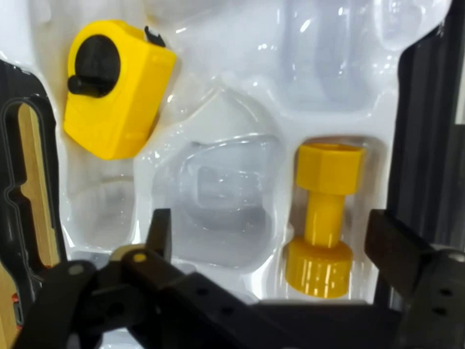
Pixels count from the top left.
[request] Which way across the photo must the yellow toy tape measure be dragged so that it reaches the yellow dumbbell-shaped toy? Answer right or left. Format: JSON
[reply] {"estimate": "right"}
[request] Would the yellow toy tape measure be narrow enough for fingers opened to 0.8 inches? Format: JSON
[reply] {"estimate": false}
[request] vertically in the picture, does the yellow toy tape measure go down or up to reach the yellow dumbbell-shaped toy? Format: JSON
[reply] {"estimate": "down"}
